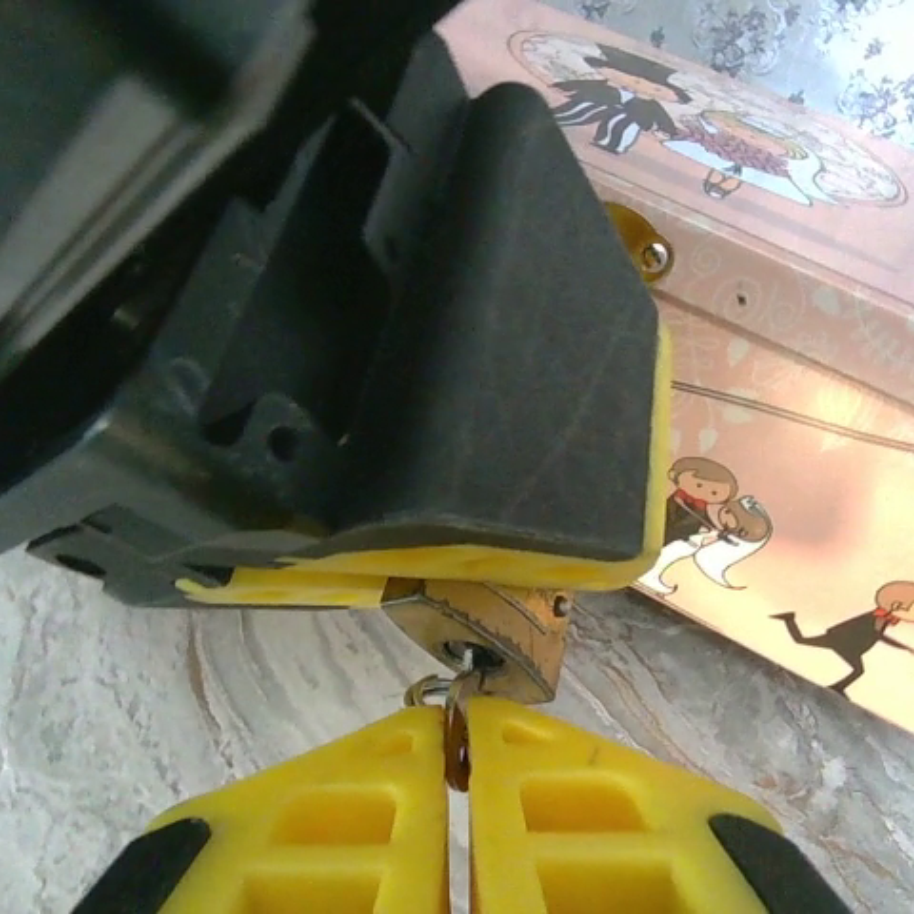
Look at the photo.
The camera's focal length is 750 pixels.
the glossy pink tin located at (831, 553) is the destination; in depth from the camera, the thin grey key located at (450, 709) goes farther
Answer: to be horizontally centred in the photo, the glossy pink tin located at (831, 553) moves left.
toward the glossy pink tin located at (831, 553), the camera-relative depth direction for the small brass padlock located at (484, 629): farther
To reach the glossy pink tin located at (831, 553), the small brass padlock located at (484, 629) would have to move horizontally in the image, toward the right.
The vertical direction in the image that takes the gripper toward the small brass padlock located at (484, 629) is up.
